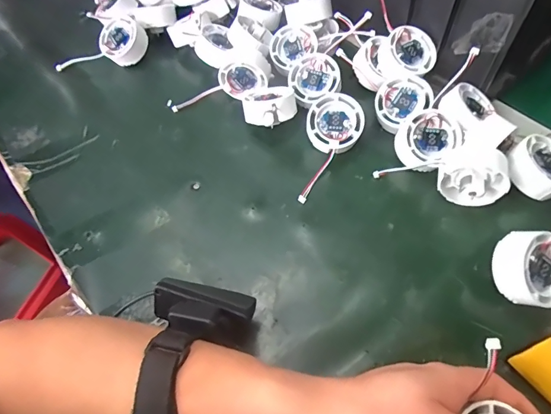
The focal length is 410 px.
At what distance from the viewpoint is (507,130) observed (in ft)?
1.156

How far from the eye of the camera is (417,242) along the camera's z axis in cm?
35.8

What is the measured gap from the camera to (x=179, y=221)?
0.374 meters

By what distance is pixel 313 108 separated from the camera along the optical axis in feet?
1.312

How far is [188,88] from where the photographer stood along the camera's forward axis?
0.545m

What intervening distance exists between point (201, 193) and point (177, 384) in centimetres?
20.1

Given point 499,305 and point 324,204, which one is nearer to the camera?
point 499,305

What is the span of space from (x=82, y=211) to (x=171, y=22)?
278mm

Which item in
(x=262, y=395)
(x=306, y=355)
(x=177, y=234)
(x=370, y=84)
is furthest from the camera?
(x=370, y=84)

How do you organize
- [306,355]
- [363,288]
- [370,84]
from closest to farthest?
1. [306,355]
2. [363,288]
3. [370,84]

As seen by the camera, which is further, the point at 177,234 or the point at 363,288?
the point at 177,234

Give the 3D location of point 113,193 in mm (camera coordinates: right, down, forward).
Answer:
(-159, -13, 395)

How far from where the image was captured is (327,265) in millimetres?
351

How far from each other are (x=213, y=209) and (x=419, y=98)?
0.231m

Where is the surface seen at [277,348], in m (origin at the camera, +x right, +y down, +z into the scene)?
(0.001, 0.107, 0.310)

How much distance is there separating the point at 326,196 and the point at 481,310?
0.158 metres

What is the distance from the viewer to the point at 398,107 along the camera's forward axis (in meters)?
0.412

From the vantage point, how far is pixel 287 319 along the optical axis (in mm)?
325

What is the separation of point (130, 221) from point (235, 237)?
4.05 inches

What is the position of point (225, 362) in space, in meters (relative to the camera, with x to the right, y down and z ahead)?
(-0.030, 0.091, 0.241)

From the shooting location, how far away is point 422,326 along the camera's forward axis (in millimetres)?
315

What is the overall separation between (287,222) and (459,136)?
0.180 m

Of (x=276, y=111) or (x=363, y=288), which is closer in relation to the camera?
(x=363, y=288)
